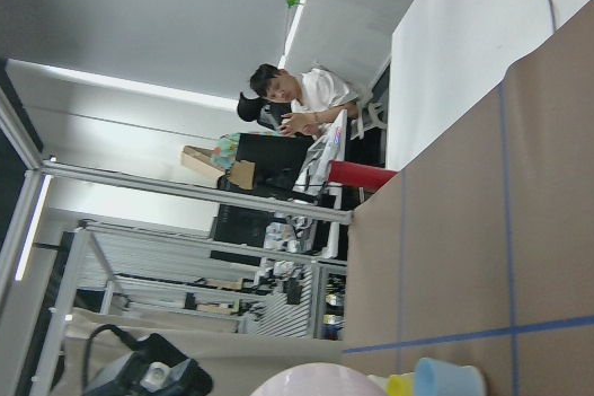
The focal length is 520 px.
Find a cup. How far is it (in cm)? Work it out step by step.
Location: (446, 388)
Edges: (415, 385), (484, 385)
Span in the image = 484 - 415 = 69 px
Actual span ≈ 10.2 cm
Distance = focal length · actual span / span in the image = 520 · 10.2 / 69 = 76.9 cm
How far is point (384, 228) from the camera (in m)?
1.301
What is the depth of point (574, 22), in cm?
70.7
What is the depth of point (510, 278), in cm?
75.2
